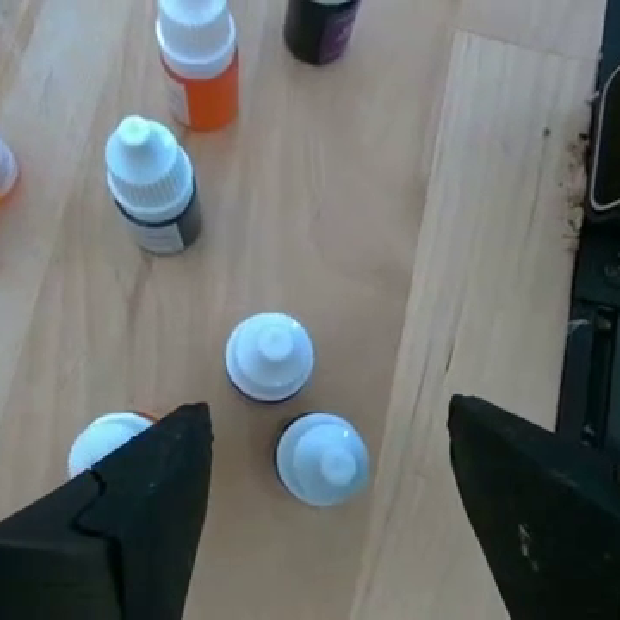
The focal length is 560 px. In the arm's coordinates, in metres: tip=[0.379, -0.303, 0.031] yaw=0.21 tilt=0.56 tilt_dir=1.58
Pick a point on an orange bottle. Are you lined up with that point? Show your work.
Orange bottle: pixel (195, 24)
Going straight down, the gripper lands at: (296, 417)
Error right in the image ~ -0.028 m
Error up in the image ~ 0.081 m
Image right, in the arm's axes = (cos(yaw), sin(yaw)) = (cos(0.21), sin(0.21)) = (0.978, 0.208)
Image up, in the arm's axes = (-sin(yaw), cos(yaw)) = (-0.208, 0.978)
Move = error right * image right + error up * image up = -0.028 * (0.978, 0.208) + 0.081 * (-0.208, 0.978) = (-0.044, 0.073) m
Target = tip + move = (0.379, -0.303) + (-0.044, 0.073) = (0.335, -0.230) m
Length of the move = sqrt((-0.044)**2 + 0.073**2) = 0.085 m
Lined up (within 0.02 m)? 0.085 >= 0.02, so no
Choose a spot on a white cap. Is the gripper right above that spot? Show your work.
White cap: pixel (267, 350)
Going straight down, the gripper lands at: (296, 417)
Error right in the image ~ -0.013 m
Error up in the image ~ 0.011 m
Image right, in the arm's axes = (cos(yaw), sin(yaw)) = (cos(0.21), sin(0.21)) = (0.978, 0.208)
Image up, in the arm's axes = (-sin(yaw), cos(yaw)) = (-0.208, 0.978)
Move = error right * image right + error up * image up = -0.013 * (0.978, 0.208) + 0.011 * (-0.208, 0.978) = (-0.015, 0.008) m
Target = tip + move = (0.379, -0.303) + (-0.015, 0.008) = (0.364, -0.295) m
Length of the move = sqrt((-0.015)**2 + 0.008**2) = 0.017 m
Lined up (within 0.02 m)? 0.017 < 0.02, so yes
